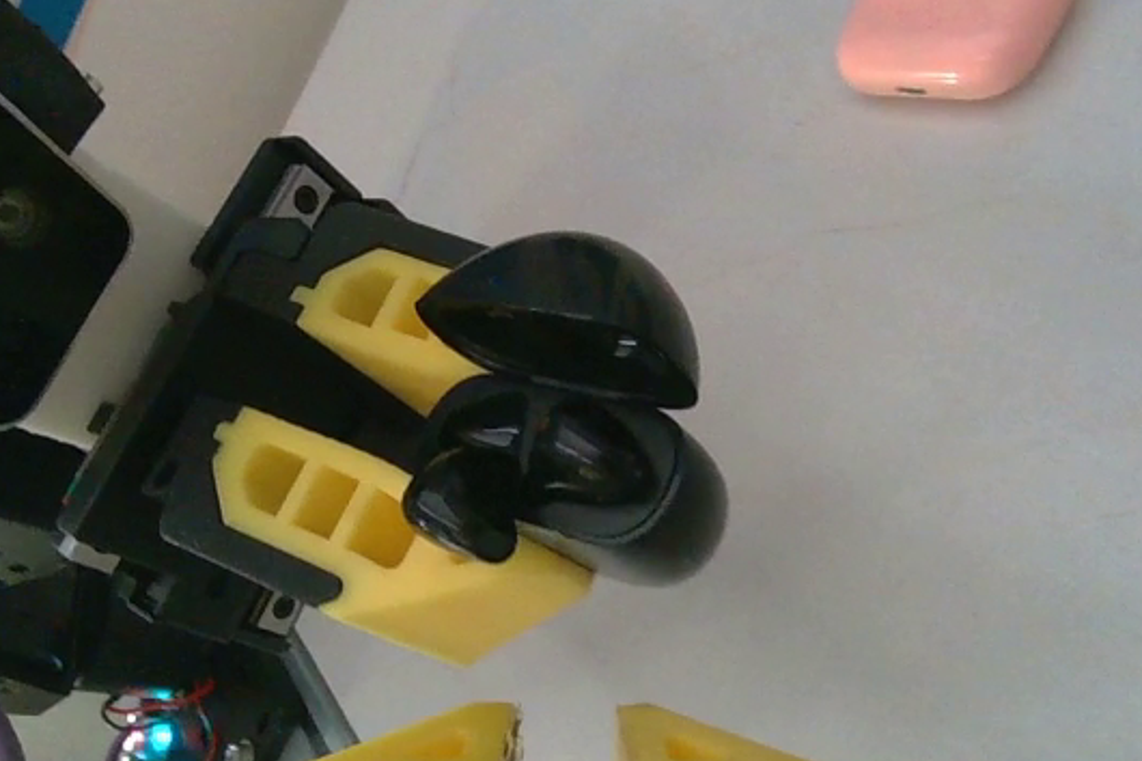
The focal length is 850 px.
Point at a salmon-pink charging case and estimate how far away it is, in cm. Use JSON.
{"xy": [957, 18], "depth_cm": 22.5}
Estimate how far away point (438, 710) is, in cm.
31.3
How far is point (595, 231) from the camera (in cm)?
33.1
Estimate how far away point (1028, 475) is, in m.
0.199
